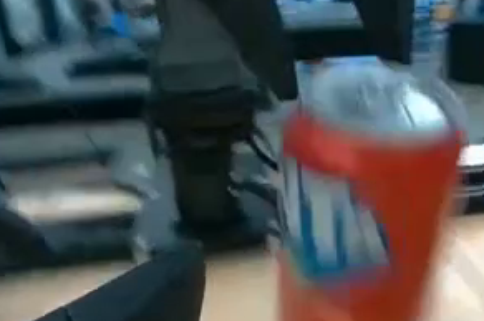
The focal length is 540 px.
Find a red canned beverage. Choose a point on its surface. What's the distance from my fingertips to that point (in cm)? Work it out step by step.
Where the fingertips would meet: at (369, 258), depth ≈ 10.9 cm
Red canned beverage: at (373, 133), depth ≈ 15.8 cm
Ahead = object depth - fingertip depth = 15.8 - 10.9 = 4.9 cm
Right of the fingertips ≈ 0.6 cm
Down from the fingertips ≈ -2.9 cm
Straight-line distance = sqrt(ahead^2 + right^2 + down^2) = sqrt(4.9^2 + 0.6^2 + (-2.9)^2) = 5.7 cm
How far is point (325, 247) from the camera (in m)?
0.167
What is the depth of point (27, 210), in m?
0.547
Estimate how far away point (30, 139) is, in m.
0.828
